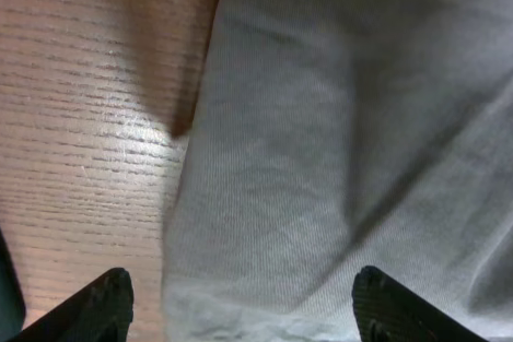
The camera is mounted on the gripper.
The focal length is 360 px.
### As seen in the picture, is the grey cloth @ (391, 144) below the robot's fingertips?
no

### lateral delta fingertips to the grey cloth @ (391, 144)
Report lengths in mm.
right 57

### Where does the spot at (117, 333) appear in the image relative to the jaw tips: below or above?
below

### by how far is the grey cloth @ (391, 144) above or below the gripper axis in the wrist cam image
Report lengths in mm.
up 17

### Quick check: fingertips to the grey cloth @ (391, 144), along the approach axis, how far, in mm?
55

